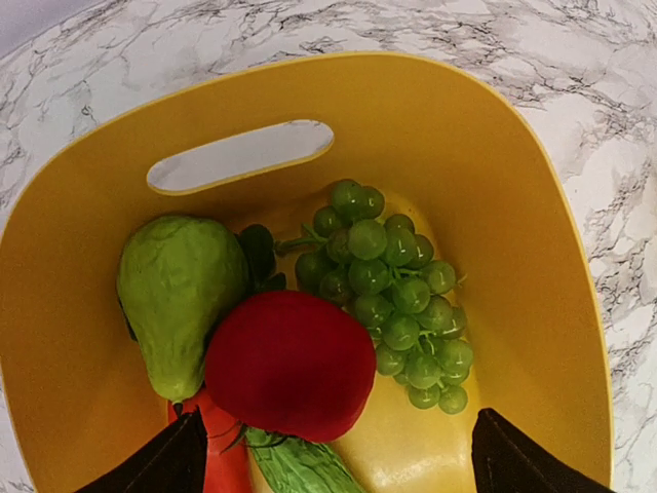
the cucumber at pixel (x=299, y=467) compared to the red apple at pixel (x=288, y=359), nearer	red apple
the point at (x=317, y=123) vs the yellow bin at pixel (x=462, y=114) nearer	yellow bin at pixel (x=462, y=114)
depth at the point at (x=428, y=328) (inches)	7
